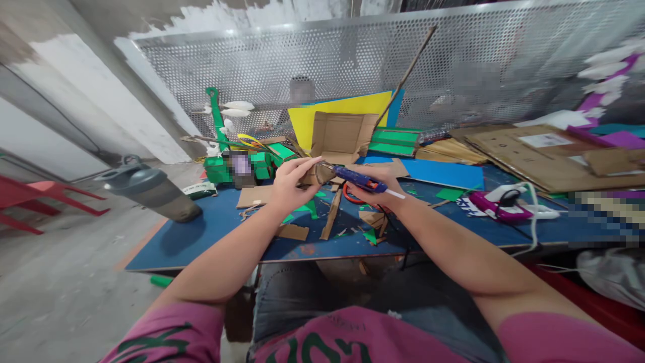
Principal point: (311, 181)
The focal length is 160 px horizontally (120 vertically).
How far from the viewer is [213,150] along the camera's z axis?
52.9 centimetres

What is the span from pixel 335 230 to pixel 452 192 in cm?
36.4

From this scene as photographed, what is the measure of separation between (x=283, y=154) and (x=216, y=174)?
9.23 inches

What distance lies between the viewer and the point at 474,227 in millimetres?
369

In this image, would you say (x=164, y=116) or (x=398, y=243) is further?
(x=164, y=116)

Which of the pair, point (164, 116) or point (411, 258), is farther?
point (164, 116)

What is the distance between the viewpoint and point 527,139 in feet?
1.83

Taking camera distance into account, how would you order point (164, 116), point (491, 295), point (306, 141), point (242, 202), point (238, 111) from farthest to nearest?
1. point (164, 116)
2. point (306, 141)
3. point (238, 111)
4. point (242, 202)
5. point (491, 295)

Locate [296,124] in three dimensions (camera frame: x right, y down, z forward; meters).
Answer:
(-0.060, -0.303, 0.630)

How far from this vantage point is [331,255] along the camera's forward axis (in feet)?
1.08

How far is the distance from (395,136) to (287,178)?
0.49 meters

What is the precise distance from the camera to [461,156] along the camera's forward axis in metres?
0.58

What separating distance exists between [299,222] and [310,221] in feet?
0.09

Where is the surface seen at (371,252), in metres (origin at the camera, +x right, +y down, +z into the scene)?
(0.125, 0.197, 0.332)

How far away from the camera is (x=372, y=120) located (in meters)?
0.57

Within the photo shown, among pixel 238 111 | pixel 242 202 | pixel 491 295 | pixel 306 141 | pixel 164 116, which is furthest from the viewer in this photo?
pixel 164 116

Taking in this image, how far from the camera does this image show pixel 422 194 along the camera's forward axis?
45.5cm

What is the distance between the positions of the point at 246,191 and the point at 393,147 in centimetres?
56.4

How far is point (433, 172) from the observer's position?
516mm

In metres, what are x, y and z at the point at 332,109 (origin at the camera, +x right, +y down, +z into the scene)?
(0.082, -0.367, 0.607)

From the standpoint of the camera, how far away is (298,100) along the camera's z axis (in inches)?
46.29

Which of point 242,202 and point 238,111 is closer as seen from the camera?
point 242,202

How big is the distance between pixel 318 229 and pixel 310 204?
0.10 m
